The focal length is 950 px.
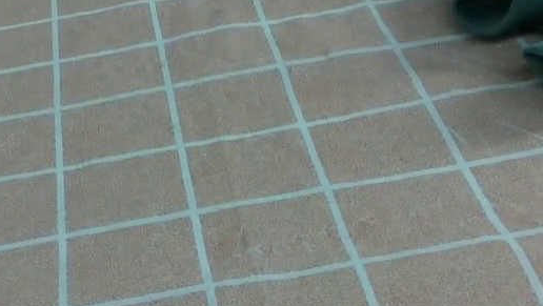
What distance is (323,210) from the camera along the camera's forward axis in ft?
1.079

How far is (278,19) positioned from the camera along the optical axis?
0.430 meters

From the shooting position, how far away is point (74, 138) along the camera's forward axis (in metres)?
0.373

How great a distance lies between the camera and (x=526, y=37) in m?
0.402

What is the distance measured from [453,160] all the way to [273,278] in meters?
0.083

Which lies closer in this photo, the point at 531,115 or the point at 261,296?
the point at 261,296

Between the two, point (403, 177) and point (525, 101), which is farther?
point (525, 101)

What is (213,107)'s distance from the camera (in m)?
0.381

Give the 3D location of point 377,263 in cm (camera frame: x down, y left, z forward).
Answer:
(3.5, -3.3, 30.9)

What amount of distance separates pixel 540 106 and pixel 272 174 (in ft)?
0.335

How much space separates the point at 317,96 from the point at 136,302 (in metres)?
0.123

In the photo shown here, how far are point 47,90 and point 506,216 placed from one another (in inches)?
7.63

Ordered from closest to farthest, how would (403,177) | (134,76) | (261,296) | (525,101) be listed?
(261,296), (403,177), (525,101), (134,76)

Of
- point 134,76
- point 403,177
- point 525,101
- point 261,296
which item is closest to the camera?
point 261,296

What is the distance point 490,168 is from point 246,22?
0.140 m

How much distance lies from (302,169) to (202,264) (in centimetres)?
5.7

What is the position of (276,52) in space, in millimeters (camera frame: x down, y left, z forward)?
(-43, -2, 409)

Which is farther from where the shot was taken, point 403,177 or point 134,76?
point 134,76

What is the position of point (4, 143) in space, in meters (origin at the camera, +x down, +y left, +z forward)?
(-0.004, 0.107, 0.372)

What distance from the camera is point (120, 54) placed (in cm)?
41.9

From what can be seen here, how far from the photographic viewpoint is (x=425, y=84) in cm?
38.2

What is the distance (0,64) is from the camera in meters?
0.419

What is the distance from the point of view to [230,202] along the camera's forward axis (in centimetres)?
33.6
